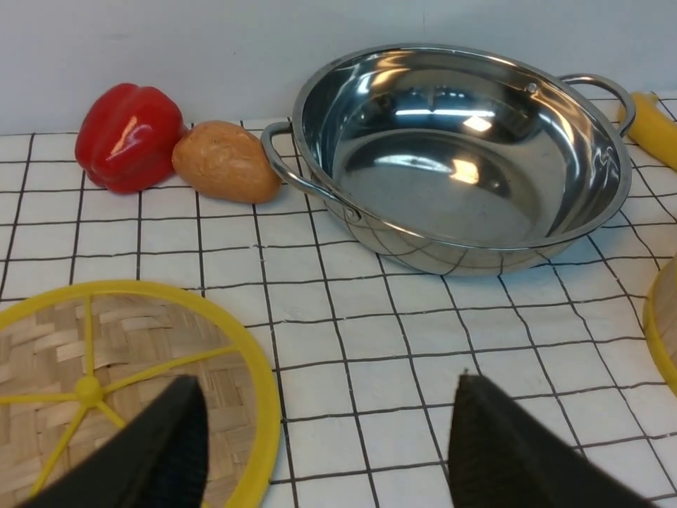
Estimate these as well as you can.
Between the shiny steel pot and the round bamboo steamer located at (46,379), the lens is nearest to the round bamboo steamer.
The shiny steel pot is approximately 271 millimeters in width.
